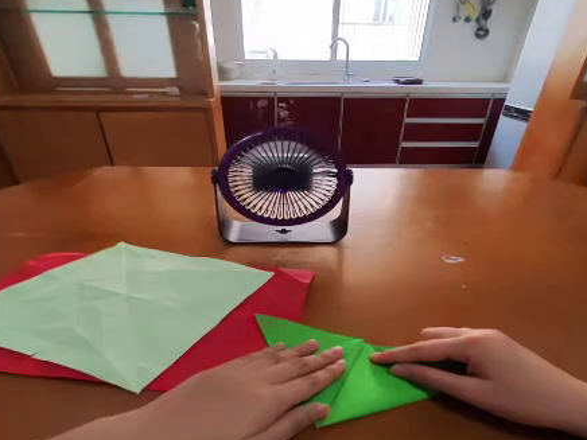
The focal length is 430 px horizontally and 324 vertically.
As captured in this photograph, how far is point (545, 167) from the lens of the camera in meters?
1.840

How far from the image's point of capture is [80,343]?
1.098ft

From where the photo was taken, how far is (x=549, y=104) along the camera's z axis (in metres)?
1.903

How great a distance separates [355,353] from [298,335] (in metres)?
0.051

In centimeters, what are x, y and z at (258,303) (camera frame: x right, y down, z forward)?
(-3.2, 10.6, 39.6)

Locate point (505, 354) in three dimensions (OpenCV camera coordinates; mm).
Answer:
(134, 113, 254)

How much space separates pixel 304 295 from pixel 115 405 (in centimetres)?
20.0

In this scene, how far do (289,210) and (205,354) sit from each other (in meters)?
0.263

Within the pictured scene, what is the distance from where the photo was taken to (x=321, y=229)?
0.561 m

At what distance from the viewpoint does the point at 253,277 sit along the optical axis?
17.54 inches

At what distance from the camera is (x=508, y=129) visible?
263.1 cm

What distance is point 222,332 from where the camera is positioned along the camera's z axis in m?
0.353

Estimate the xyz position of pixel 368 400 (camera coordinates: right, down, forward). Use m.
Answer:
(0.052, 0.166, 0.276)

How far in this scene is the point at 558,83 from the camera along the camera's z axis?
1.872 metres

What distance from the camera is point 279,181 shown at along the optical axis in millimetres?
519
